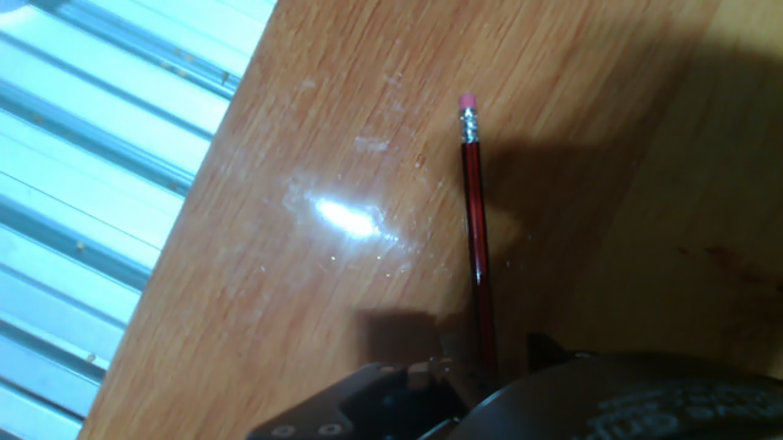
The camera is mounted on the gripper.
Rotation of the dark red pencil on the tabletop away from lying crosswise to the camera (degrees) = 85°
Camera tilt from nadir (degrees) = 3°
